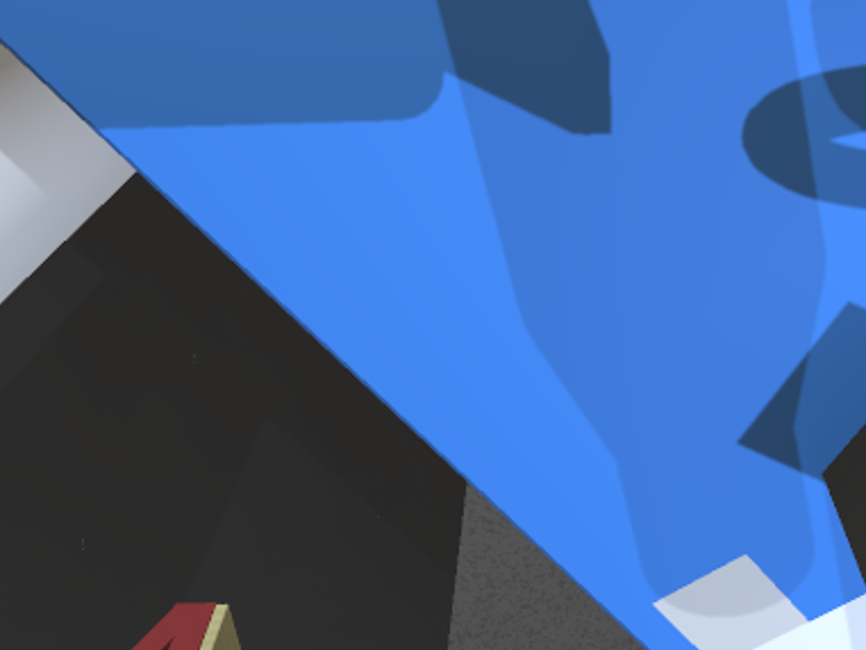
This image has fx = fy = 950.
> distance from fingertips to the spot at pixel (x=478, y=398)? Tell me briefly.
9.8 centimeters.
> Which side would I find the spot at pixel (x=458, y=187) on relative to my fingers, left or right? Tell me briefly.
left
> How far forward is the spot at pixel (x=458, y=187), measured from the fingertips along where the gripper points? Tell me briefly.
8.9 centimeters from the fingertips.
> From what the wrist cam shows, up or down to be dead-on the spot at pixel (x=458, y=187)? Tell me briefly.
Up from the camera's view.
